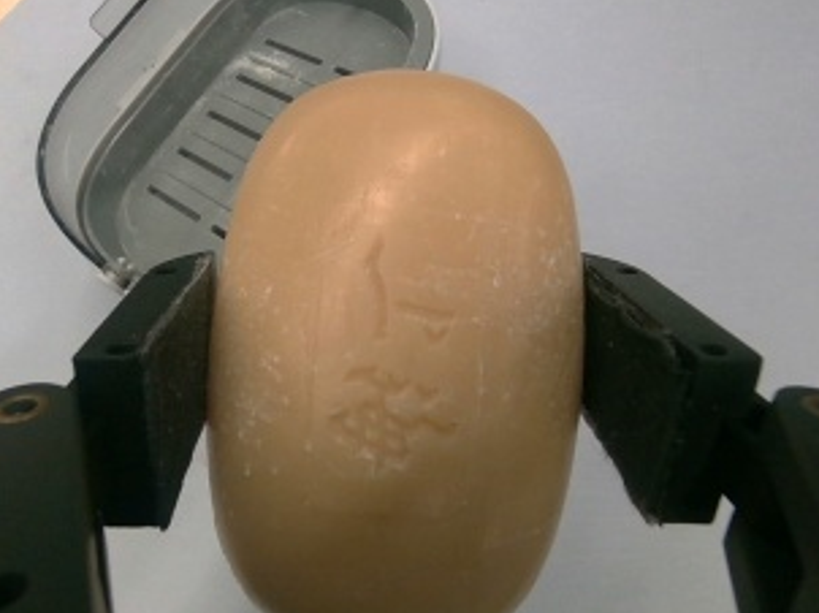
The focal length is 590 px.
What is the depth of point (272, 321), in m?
0.085
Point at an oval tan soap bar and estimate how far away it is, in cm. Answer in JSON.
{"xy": [397, 315], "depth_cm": 8.1}
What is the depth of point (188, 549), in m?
0.198
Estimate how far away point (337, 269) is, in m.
0.082
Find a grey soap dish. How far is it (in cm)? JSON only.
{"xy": [215, 50], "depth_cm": 20.1}
